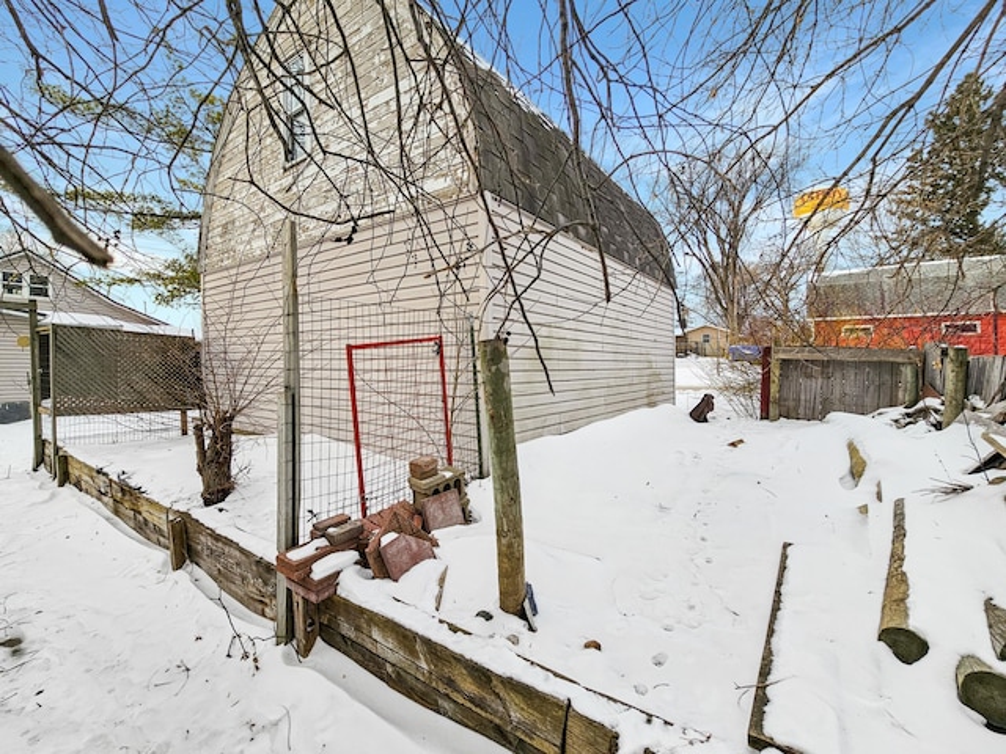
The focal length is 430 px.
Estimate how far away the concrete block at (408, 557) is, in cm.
244.1
